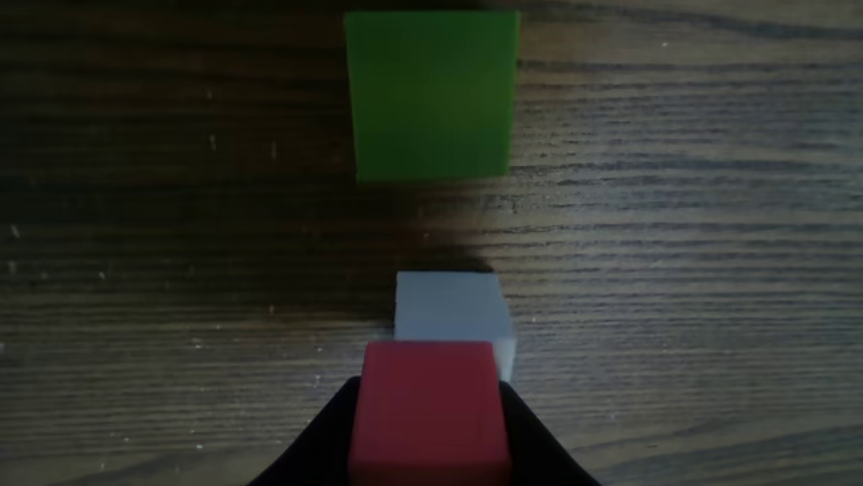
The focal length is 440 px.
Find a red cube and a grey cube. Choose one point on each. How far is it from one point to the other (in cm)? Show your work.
Red cube: at (429, 411), depth ≈ 7.6 cm
Grey cube: at (452, 317), depth ≈ 10.1 cm
Gap in the image plane ≈ 1.3 cm
Depth gap = 10.1 − 7.6 = 2.5 cm
Total distance = √(gap in the image plane² + depth gap²) = √(1.3² + 2.5²) = 2.8 cm
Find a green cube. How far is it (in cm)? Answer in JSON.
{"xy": [432, 95], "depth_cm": 6.8}
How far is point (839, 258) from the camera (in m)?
0.120
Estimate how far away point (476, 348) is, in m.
0.088
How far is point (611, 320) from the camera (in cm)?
12.5
